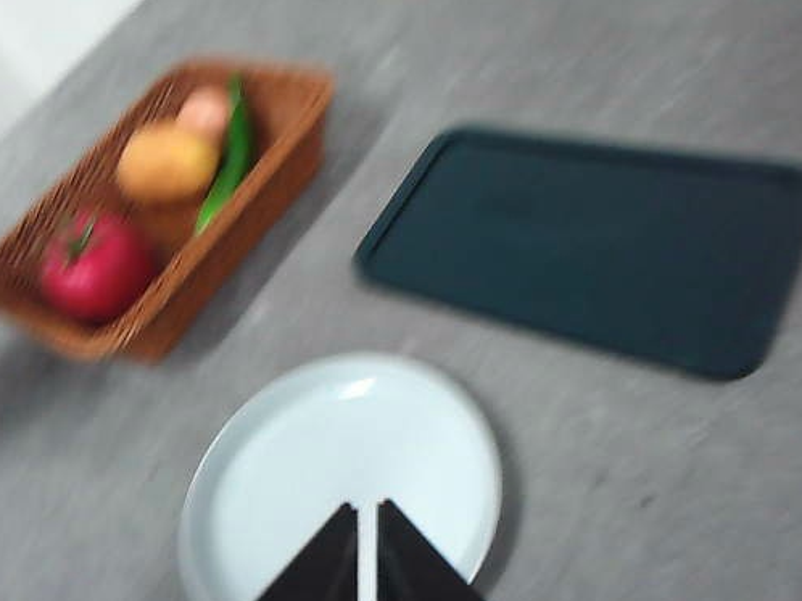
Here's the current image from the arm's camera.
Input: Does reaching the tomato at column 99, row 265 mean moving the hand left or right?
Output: I'm going with left.
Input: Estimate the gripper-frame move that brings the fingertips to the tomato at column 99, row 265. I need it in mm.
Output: It's 185 millimeters left, 56 millimeters down and 392 millimeters forward.
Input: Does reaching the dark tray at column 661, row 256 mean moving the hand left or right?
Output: I'm going with right.
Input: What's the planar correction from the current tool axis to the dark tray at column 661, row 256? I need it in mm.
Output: Move 179 millimeters right and 34 millimeters down.
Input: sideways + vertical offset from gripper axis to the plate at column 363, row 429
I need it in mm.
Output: In the gripper's own frame, pointing the fingers straight at the plate at column 363, row 429 calls for a shift of 1 millimeter left and 132 millimeters down.
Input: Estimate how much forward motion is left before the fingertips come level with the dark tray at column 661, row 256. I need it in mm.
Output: Still 326 millimeters.
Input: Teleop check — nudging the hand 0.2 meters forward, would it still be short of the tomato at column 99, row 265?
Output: Yes.
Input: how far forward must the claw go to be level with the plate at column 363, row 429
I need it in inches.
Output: 11.4 inches forward.
